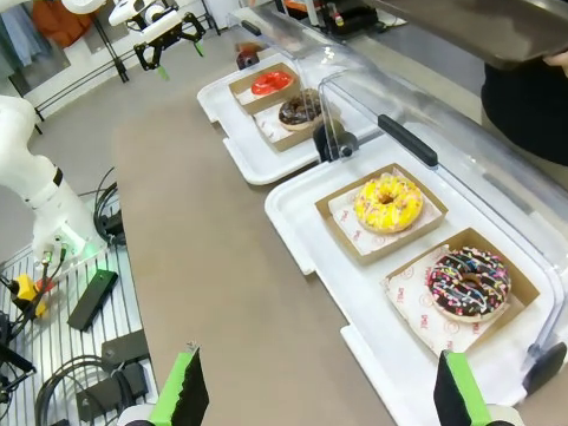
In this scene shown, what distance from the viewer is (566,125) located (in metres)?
0.60

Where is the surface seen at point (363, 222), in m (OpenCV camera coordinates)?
(0.107, 0.012, 0.575)

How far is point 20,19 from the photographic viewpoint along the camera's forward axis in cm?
307.4

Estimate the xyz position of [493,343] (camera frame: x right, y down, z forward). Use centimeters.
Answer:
(22.2, 13.7, 40.3)

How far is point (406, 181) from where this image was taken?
0.59 m

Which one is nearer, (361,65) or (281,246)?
(361,65)

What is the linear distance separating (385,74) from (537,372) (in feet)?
1.29

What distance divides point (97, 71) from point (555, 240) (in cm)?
429.7

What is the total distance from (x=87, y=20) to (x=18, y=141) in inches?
132.59

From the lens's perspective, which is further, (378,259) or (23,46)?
(23,46)

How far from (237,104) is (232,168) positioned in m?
0.22

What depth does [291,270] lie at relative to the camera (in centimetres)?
58.3

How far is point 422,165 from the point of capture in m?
0.64

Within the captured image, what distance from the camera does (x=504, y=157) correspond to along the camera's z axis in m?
0.39

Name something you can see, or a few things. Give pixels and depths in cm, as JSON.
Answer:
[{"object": "brown table", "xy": [215, 301], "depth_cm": 58.6}]

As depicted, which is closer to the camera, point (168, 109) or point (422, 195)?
point (422, 195)

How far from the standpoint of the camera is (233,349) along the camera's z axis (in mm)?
523

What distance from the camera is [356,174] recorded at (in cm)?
66.3
